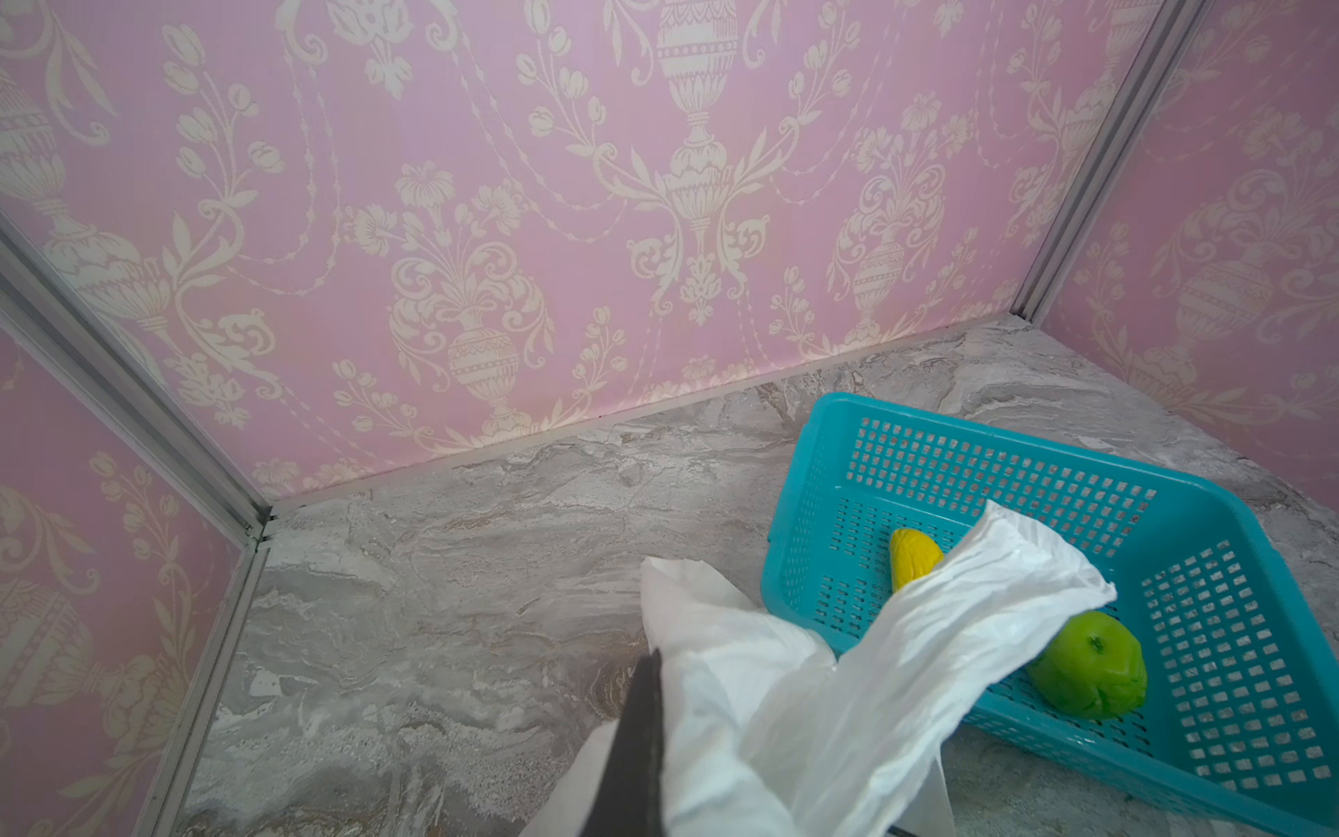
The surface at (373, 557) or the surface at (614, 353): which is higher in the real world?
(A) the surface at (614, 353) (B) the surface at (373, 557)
(A) the surface at (614, 353)
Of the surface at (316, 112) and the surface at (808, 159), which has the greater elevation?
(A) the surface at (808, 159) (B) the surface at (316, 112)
(B) the surface at (316, 112)
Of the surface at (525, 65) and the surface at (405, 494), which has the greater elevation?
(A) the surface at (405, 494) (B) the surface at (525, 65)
(B) the surface at (525, 65)
